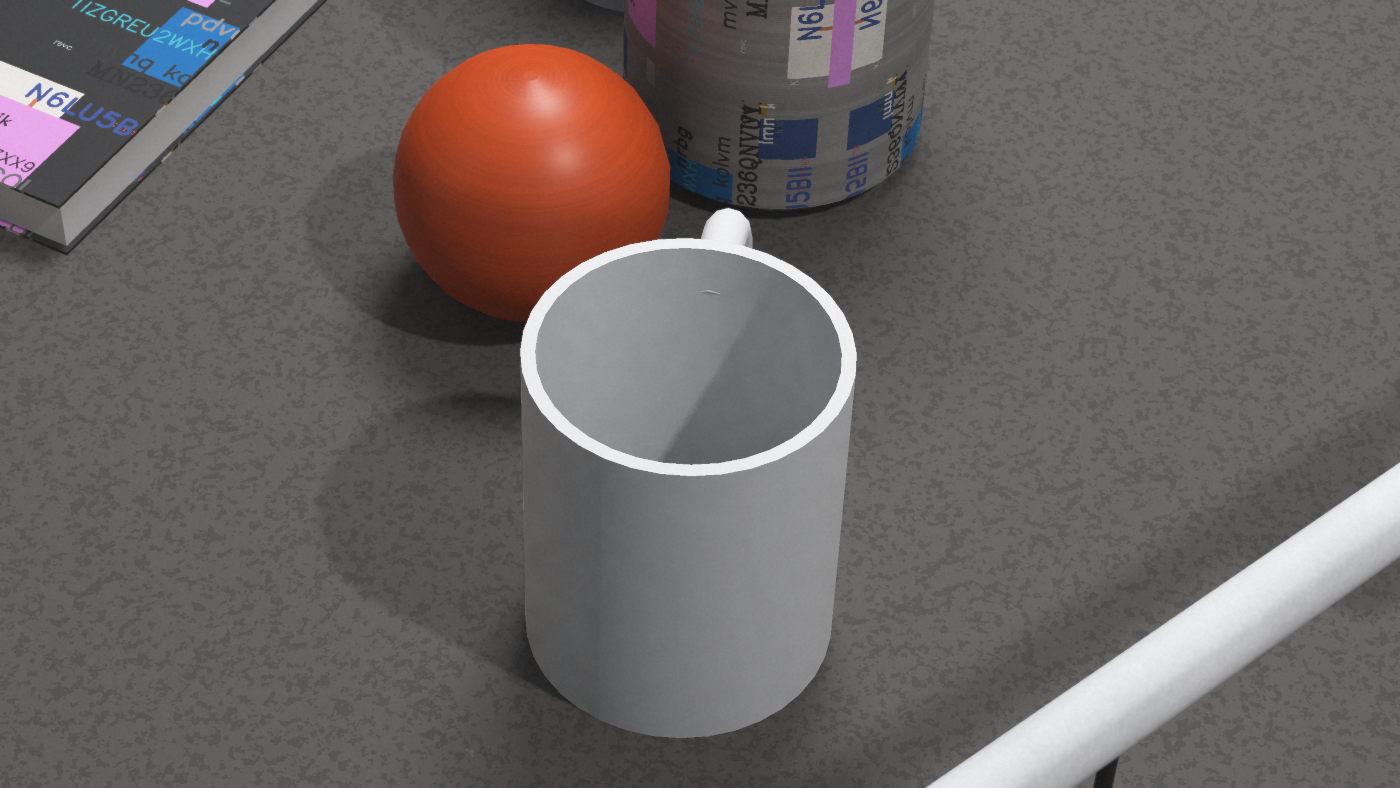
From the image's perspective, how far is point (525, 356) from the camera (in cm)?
60.4

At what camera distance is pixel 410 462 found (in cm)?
69.7

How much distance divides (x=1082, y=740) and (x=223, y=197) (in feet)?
1.37

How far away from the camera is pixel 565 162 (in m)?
0.68

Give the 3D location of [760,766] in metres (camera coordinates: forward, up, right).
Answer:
(0.638, -0.080, 0.013)

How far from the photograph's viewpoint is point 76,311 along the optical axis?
729mm

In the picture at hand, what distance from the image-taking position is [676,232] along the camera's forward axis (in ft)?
2.48

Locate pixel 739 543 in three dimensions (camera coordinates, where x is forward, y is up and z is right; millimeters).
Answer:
(600, -30, 8)

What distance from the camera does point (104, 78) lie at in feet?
2.51

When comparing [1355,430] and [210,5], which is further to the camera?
[210,5]

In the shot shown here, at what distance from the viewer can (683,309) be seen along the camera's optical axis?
641 mm

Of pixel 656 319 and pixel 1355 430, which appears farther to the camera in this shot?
pixel 1355 430

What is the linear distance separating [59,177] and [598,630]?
20.6cm

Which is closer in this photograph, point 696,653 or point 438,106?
point 696,653

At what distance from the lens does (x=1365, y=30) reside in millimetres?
821

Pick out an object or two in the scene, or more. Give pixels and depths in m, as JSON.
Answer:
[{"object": "mug", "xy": [684, 547], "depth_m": 0.598}]

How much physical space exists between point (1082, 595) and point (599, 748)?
118mm

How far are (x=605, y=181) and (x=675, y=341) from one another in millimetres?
58
